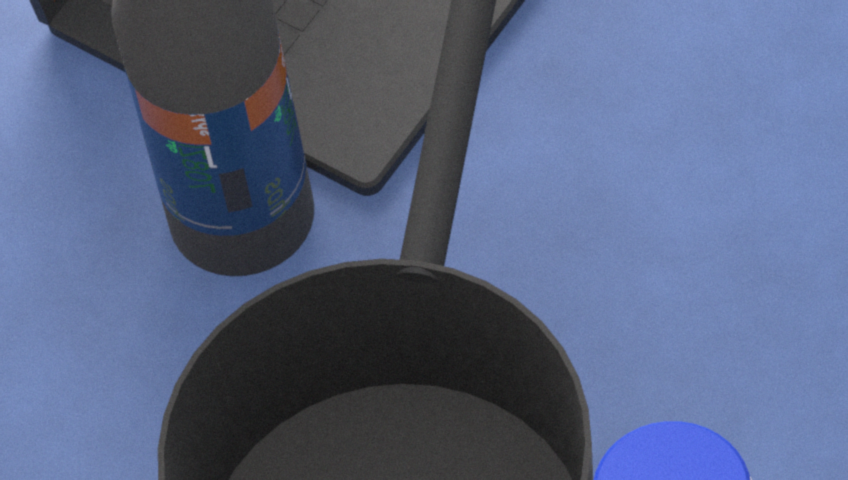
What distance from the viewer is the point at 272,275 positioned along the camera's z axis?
1840 millimetres

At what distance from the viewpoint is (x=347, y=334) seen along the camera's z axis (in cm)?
175.2

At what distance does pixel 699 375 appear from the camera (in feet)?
5.87

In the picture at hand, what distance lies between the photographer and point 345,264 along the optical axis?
1.71 m

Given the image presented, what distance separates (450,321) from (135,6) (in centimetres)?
21.7

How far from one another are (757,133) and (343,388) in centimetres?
25.7

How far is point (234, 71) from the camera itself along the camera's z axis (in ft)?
5.56

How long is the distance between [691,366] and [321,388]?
0.604 feet

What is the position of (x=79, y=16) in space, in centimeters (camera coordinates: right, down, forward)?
(-18.3, -11.9, 192.1)

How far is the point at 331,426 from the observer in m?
1.79

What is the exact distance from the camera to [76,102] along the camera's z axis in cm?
190.7

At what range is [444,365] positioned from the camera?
1.77m

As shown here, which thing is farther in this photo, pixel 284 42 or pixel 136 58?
pixel 284 42

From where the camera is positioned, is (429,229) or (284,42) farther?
(284,42)

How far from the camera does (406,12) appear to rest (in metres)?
1.90

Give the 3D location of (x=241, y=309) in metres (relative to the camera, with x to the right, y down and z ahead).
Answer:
(-0.086, 0.033, 1.697)

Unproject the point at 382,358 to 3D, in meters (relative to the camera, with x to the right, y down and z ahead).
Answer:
(-0.020, 0.058, 1.775)

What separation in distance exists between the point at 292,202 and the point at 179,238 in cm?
6.5

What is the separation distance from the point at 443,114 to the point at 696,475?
0.23m

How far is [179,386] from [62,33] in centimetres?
31.0
